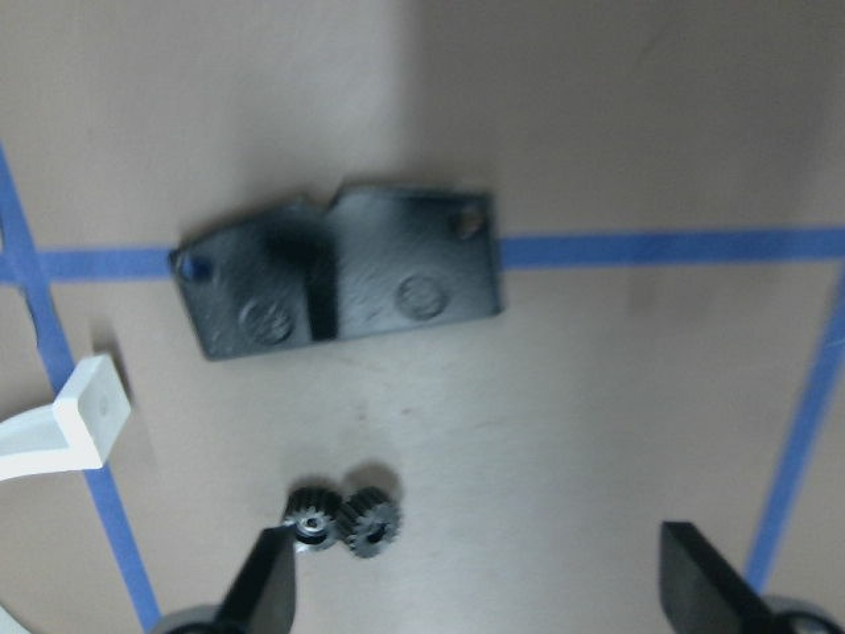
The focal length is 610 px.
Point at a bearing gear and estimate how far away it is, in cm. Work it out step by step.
Pixel: (367, 521)
Endpoints: (346, 544), (390, 500)
Apparent size = √((390 − 346)² + (544 − 500)²) = 62 px
Physical size ≈ 2.1 cm
Distance from the camera = focal length × physical size / apparent size = 610 × 2.1 / 62 = 20.7 cm
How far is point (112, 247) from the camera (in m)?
0.172
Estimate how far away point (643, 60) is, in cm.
14.9
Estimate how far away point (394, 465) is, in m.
0.209
